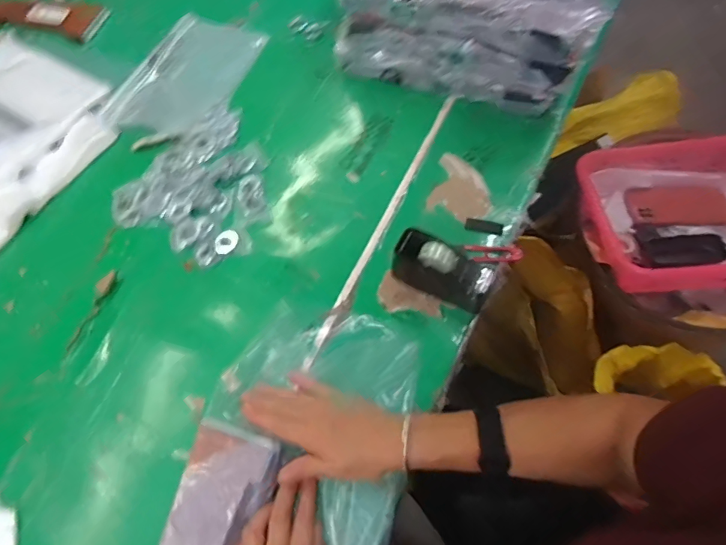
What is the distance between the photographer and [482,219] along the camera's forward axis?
1.968 ft

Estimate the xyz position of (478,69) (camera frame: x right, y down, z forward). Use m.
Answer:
(0.152, -0.267, 0.626)

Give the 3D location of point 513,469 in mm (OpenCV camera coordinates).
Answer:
(137, 179, 432)

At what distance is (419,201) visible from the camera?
0.616 m

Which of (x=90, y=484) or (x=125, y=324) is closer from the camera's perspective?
(x=90, y=484)

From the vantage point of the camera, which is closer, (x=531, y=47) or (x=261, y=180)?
(x=531, y=47)

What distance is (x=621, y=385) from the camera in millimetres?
905

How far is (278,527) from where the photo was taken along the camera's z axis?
0.453 metres

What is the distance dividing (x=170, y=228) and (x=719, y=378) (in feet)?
2.595

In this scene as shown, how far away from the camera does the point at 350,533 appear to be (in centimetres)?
47.2

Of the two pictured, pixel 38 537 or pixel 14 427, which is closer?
pixel 38 537

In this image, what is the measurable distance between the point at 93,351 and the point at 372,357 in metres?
0.340

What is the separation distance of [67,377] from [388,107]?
1.775 feet

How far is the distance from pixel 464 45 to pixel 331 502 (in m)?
0.561

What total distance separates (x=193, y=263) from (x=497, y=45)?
466mm

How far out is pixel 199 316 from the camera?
0.583 metres

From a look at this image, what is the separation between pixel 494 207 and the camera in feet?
1.962

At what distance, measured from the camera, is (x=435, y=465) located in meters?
0.443

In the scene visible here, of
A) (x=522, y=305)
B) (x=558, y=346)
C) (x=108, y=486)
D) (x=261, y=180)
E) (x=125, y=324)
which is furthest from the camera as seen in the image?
(x=558, y=346)

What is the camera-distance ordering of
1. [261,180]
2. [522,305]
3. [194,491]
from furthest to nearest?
[522,305], [261,180], [194,491]

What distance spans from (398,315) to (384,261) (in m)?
0.074

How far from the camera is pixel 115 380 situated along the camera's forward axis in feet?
1.837

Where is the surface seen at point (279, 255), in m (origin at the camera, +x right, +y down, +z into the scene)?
(-0.108, -0.022, 0.610)
